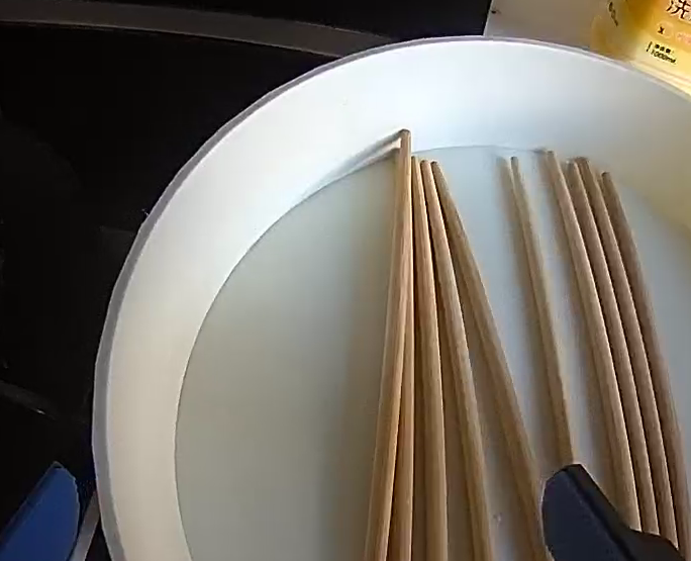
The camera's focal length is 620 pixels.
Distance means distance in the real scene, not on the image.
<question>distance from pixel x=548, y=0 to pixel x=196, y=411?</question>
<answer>~32.5 centimeters</answer>
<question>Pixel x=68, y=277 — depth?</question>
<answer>~21.0 centimeters</answer>
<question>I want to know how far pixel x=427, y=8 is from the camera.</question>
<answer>~31.1 centimeters</answer>
